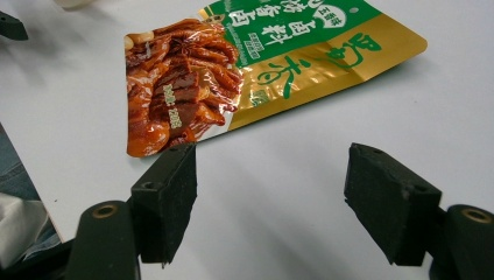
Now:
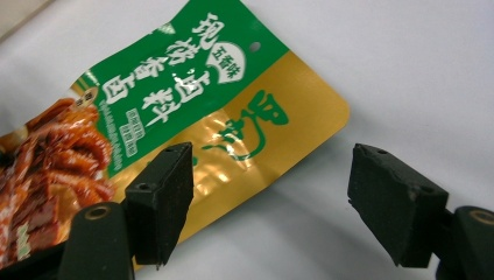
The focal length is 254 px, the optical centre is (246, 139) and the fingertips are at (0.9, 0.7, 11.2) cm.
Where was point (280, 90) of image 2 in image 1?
[375, 33]
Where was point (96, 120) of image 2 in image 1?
[223, 34]
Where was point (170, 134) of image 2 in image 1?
[285, 50]
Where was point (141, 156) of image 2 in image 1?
[264, 59]
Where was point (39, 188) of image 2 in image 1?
[179, 65]
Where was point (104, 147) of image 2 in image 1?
[232, 50]
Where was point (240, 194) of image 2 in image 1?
[345, 83]
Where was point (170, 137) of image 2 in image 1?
[285, 52]
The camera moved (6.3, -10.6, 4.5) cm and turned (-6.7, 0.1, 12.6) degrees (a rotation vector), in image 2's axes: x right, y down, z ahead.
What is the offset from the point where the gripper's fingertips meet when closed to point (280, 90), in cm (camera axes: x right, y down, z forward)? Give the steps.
In image 1: (375, 33)
Lens distortion: small
Corrected for the turn = (375, 33) rotated by (6.7, -0.1, -12.6) degrees = (352, -32)
Parallax in y = -32 - 90 = -122 px
Pixels from centre = -32 - 139 = -171 px
Depth = (focal length · move down - pixels from centre · move ahead) / parallax = (254 · (-10.6) - (-171) · 4.5) / (-122) = (-2692.4 - (-769.5)) / (-122) = -1922.9 / (-122) = 15.8 cm
Right of the camera = (x - centre x) · depth / focal length = (280 - 246) · 15.8 / 254 = 2.1 cm
Down from the camera = (y - centre y) · depth / focal length = (90 - 139) · 15.8 / 254 = -3.0 cm
Offset = (right, down, depth) - fingertips = (2.1, -3.0, 15.8) - (0.9, 0.7, 11.2) = (1.2, -3.7, 4.6) cm
If I closed now, would that point be between the fingertips? no
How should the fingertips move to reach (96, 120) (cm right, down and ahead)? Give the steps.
In image 1: (223, 34)
Lens distortion: small
Corrected for the turn = (223, 34) rotated by (6.7, -0.1, -12.6) degrees = (194, 6)
Parallax in y = 6 - 120 = -114 px
Pixels from centre = 6 - 139 = -133 px
Depth = (focal length · move down - pixels from centre · move ahead) / parallax = (254 · (-10.6) - (-133) · 4.5) / (-114) = (-2692.4 - (-598.5)) / (-114) = -2093.9 / (-114) = 18.4 cm
Right of the camera = (x - centre x) · depth / focal length = (96 - 246) · 18.4 / 254 = -10.9 cm
Down from the camera = (y - centre y) · depth / focal length = (120 - 139) · 18.4 / 254 = -1.4 cm
Offset = (right, down, depth) - fingertips = (-10.9, -1.4, 18.4) - (0.9, 0.7, 11.2) = (-11.8, -2.1, 7.2) cm
If I closed now, would that point be between the fingertips? no
